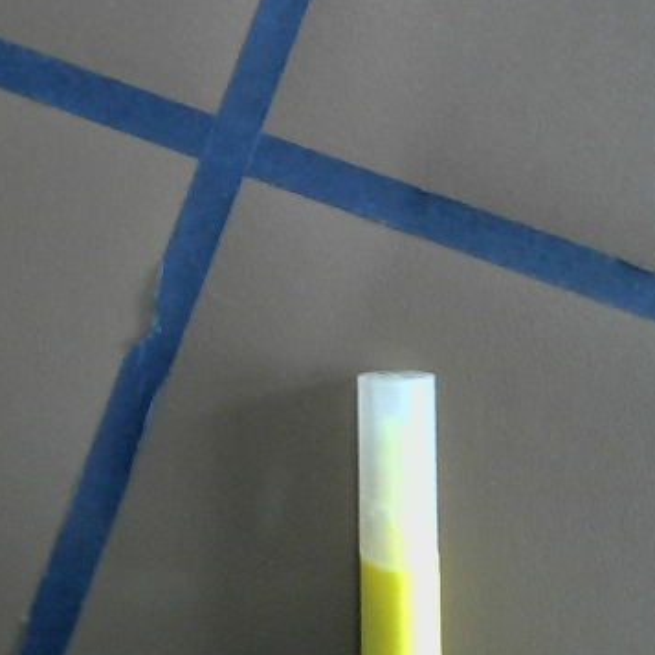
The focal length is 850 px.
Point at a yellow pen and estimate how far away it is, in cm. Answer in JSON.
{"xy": [395, 402], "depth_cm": 16.7}
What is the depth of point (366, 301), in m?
0.18
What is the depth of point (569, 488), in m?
0.18
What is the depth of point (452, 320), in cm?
17.8
